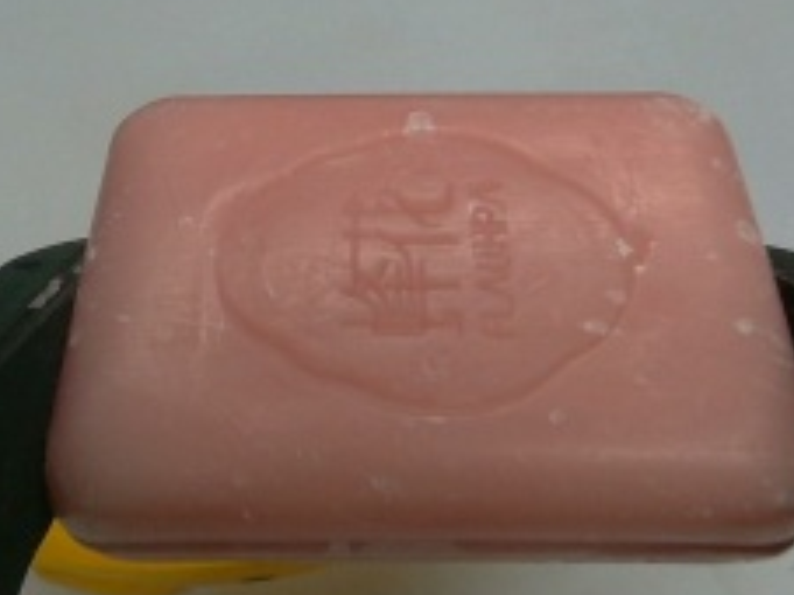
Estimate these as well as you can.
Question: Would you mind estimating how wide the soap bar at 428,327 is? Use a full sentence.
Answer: The soap bar at 428,327 is roughly 49 millimetres across.

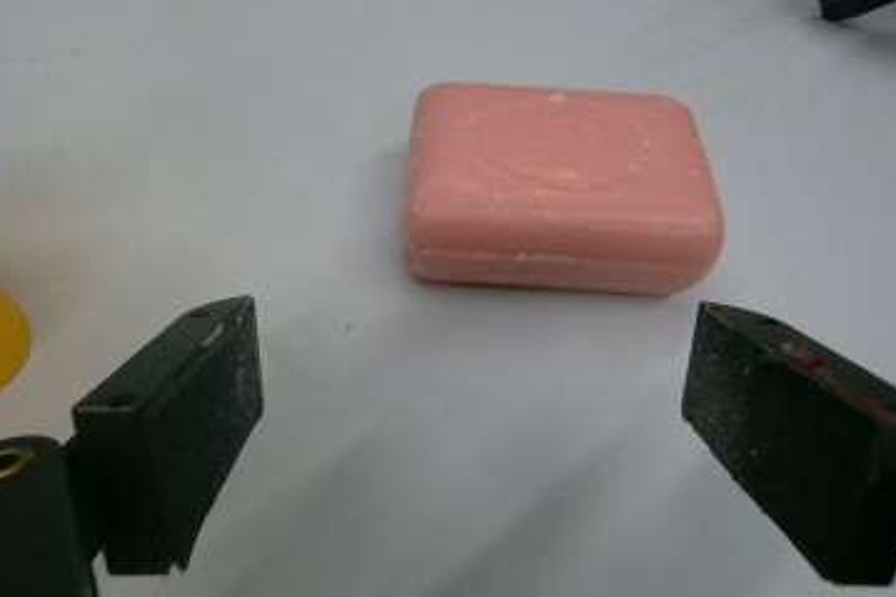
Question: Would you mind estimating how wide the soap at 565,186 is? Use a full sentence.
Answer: The soap at 565,186 is roughly 73 millimetres across.

